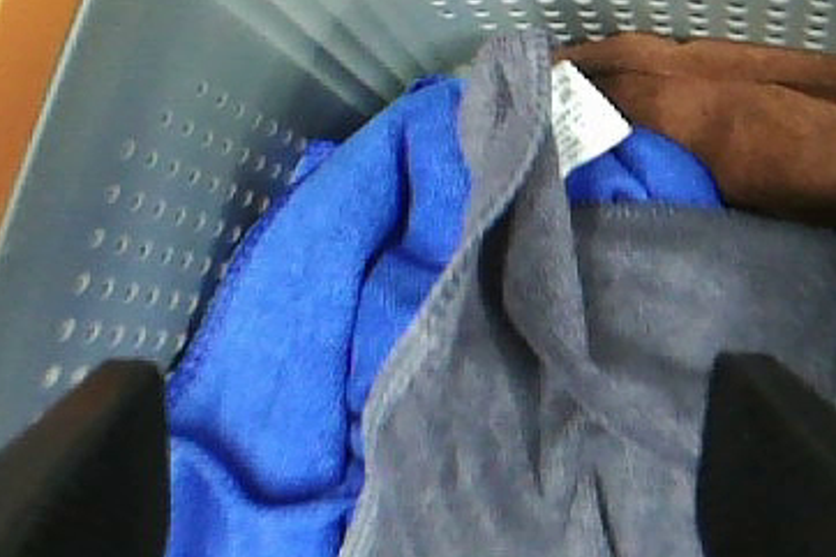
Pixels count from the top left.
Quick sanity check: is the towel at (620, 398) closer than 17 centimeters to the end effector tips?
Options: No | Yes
Yes
